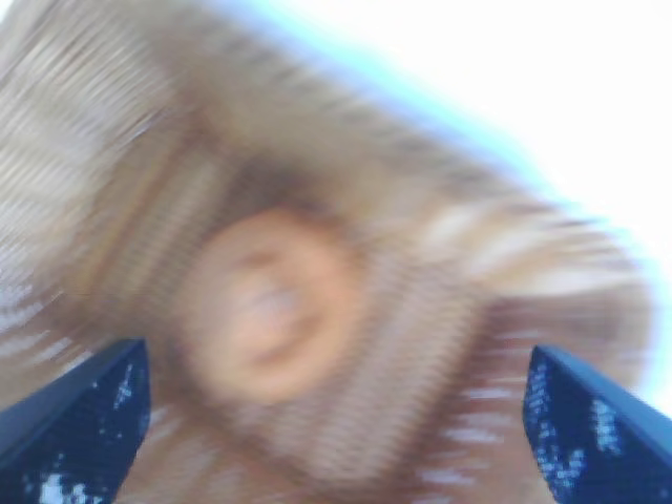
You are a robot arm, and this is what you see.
As for pixel (183, 300) and pixel (90, 465), the farther away is pixel (183, 300).
The direct distance between pixel (381, 348) and pixel (183, 300) works out to 4.5 inches.
The estimated depth of pixel (144, 297) from the camera is 12.0 inches.
The camera is separated from pixel (99, 268) by 12.0 inches.
